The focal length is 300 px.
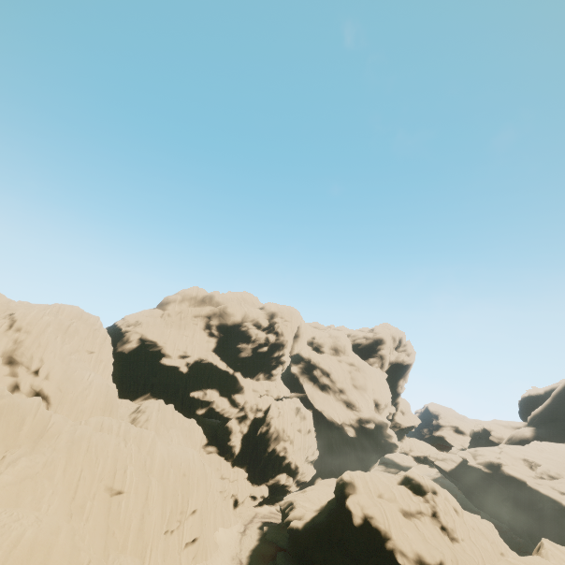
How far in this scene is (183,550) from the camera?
30.1 meters

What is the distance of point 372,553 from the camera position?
2884cm

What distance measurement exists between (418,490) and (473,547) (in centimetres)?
626

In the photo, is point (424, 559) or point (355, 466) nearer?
point (424, 559)

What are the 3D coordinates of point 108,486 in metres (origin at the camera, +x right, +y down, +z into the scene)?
(-14.54, 17.27, 24.48)

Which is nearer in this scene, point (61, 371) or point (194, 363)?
point (61, 371)

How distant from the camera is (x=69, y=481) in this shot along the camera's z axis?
68.5 ft

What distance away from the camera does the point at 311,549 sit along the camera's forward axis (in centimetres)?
3133

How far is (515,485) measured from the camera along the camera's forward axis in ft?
168

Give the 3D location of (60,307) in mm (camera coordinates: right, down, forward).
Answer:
(-37613, 4565, 50103)

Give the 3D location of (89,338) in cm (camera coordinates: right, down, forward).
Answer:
(-3219, 962, 4923)

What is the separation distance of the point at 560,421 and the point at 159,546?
9825cm

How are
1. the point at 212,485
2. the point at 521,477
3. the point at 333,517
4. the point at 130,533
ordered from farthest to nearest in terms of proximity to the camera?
the point at 521,477 → the point at 212,485 → the point at 333,517 → the point at 130,533

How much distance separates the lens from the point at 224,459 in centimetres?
4897

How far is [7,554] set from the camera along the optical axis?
37.9 ft

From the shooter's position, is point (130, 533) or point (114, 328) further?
point (114, 328)

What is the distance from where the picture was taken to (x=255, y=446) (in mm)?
52315

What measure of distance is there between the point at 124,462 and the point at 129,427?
6.46 m

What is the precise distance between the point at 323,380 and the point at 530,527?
44.0 metres

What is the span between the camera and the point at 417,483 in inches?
1311

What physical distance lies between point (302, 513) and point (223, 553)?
10.3 metres

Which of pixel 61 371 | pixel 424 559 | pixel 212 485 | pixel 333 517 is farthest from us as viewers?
pixel 212 485

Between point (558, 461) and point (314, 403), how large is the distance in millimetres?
46026
